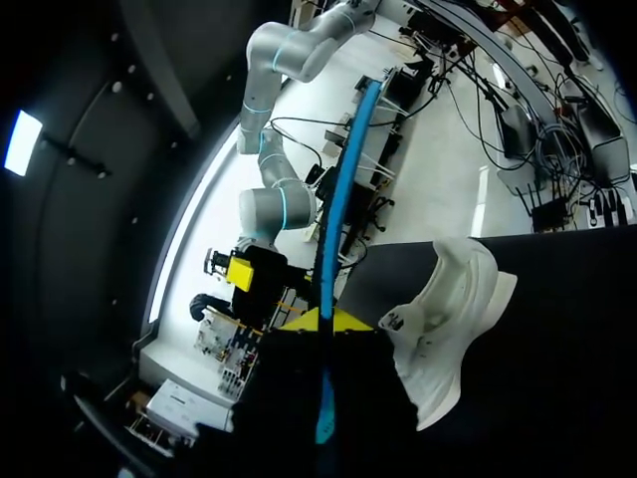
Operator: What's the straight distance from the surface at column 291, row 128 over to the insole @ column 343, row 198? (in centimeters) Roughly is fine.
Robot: 393 centimeters
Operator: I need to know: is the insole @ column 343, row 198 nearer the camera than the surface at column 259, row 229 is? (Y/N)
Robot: Y
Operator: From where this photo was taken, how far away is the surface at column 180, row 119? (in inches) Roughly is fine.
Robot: 84 inches
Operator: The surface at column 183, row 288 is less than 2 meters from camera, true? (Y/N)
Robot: N
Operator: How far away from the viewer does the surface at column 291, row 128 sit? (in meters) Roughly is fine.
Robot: 3.48 meters
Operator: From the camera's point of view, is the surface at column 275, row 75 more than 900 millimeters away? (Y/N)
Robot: N
